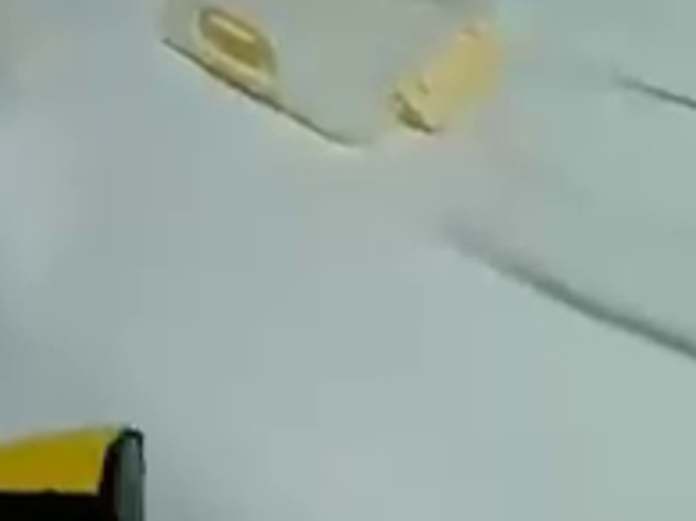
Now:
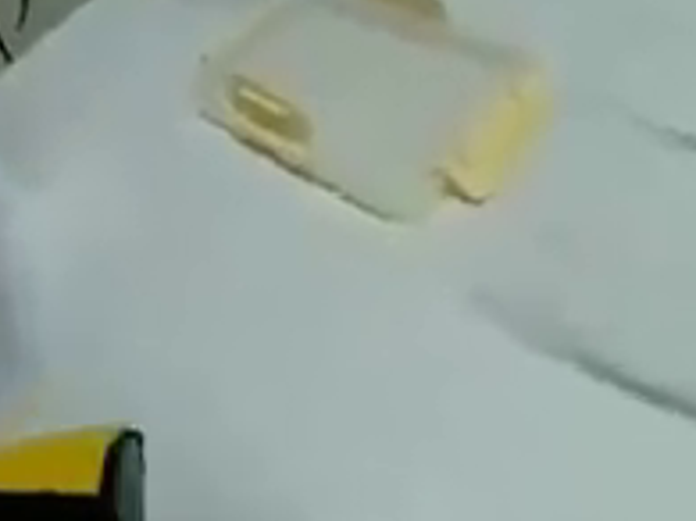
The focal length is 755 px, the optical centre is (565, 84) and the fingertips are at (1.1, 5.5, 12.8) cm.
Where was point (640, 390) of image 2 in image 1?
[585, 308]
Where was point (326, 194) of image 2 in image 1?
[286, 119]
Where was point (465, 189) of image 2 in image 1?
[422, 118]
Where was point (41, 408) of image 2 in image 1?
[7, 337]
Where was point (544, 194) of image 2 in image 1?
[498, 126]
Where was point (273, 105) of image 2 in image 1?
[242, 33]
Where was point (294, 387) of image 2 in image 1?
[251, 301]
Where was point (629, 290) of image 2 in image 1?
[576, 216]
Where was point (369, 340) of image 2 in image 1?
[325, 256]
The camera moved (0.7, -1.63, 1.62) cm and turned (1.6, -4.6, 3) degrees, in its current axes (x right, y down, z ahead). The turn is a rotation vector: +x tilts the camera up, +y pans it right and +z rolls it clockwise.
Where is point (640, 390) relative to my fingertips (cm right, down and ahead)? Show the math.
Same point in image 1: (585, 308)
Lens distortion: too large to triangulate
Depth ≈ 22.9 cm
Right of the camera ≈ 2.4 cm
Down from the camera ≈ 9.9 cm
Offset = (right, down, depth) - fingertips = (2.4, 9.9, 22.9) - (1.1, 5.5, 12.8) = (1.3, 4.4, 10.1) cm
Between the fingers? no
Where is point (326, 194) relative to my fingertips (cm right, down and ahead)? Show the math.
Same point in image 1: (286, 119)
Lens distortion: small
Corrected for the turn = (286, 119) rotated by (-1.6, 4.6, -3) degrees = (355, 152)
Parallax in y = 152 - 194 = -42 px
Pixels from centre = 152 - 84 = 68 px
Depth = (focal length × move down - pixels from centre × move ahead) / parallax = (755 × (-1.63) - 68 × 1.62) / (-42) = (-1230.65 - 110.16) / (-42) = -1340.81 / (-42) = 31.9 cm
Right of the camera ≈ -10.5 cm
Down from the camera ≈ 4.9 cm
Offset = (right, down, depth) - fingertips = (-10.5, 4.9, 31.9) - (1.1, 5.5, 12.8) = (-11.6, -0.6, 19.1) cm
Between the fingers? no
